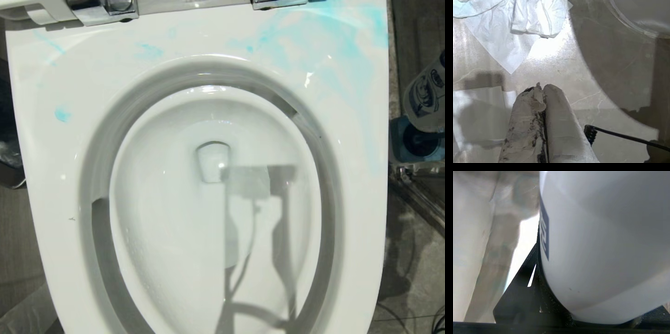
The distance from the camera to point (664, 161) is 23.2 in.
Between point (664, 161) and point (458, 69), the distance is 17.6 in.
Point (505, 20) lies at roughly 21.1 in from the camera.
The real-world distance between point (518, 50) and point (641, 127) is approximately 11.1 in.
